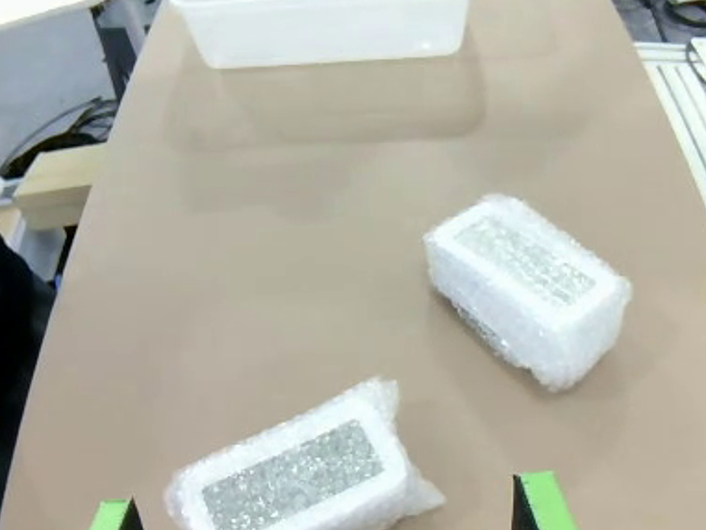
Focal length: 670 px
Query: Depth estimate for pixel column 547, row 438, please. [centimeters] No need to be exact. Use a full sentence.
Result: The distance between the lens and pixel column 547, row 438 is 46 cm.
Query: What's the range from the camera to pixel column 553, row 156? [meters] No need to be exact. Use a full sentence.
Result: Pixel column 553, row 156 lies at roughly 0.62 m from the camera.
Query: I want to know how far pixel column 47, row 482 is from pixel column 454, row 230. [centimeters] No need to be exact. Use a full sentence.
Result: The segment joining pixel column 47, row 482 and pixel column 454, row 230 has a length of 37 cm.
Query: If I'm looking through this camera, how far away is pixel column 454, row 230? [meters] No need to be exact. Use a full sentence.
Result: Seen from the camera, pixel column 454, row 230 lies at a depth of 0.51 m.
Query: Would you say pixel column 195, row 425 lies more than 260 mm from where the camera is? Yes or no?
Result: yes
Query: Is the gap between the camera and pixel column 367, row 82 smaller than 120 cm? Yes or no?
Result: yes
